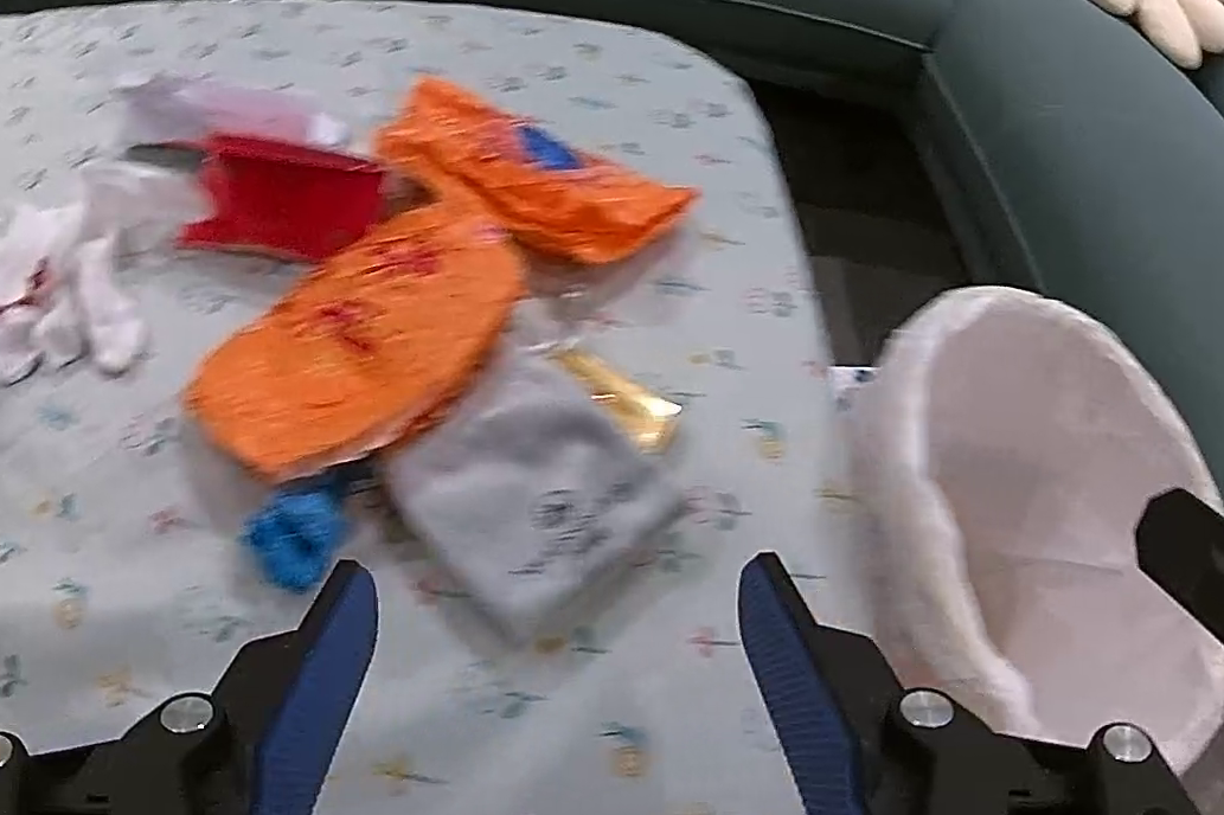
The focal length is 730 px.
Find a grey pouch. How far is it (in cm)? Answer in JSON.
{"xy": [540, 508], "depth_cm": 23.6}
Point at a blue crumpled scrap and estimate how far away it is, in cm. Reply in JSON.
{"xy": [292, 538], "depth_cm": 21.7}
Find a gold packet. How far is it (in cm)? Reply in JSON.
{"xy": [629, 396], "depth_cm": 27.2}
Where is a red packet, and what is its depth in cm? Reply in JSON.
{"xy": [280, 206], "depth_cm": 30.2}
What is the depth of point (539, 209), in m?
0.314
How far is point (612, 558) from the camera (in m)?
0.230
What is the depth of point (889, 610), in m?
0.246
